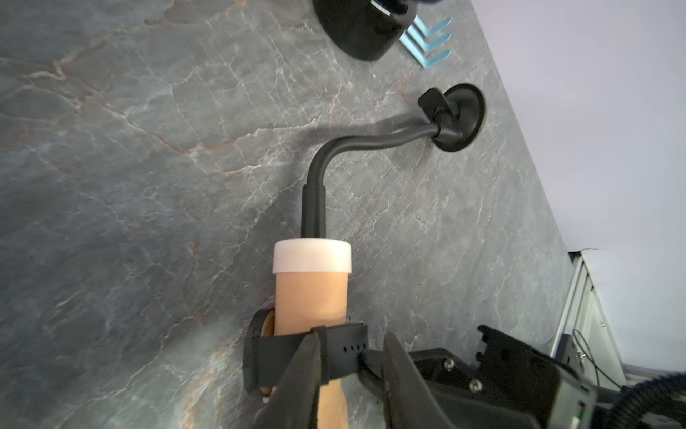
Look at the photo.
whats closer to the camera the spot at pixel (412, 65) or the spot at pixel (497, 42)
spot at pixel (412, 65)
quick q: the spot at pixel (396, 18) under 400 millimeters from the cam?
Yep
Looking at this photo, what's the depth of the spot at pixel (317, 323) in millimeters? A rough figure will do. Digits only.
119
Depth to the spot at pixel (575, 196), please. I need it in millimeters. A rough figure will do. Digits only.
476
I need the actual distance from the spot at pixel (412, 65) to the spot at pixel (497, 42), not the on-screen one. I need it in millimeters. A rough figure will do. Digits only.
282
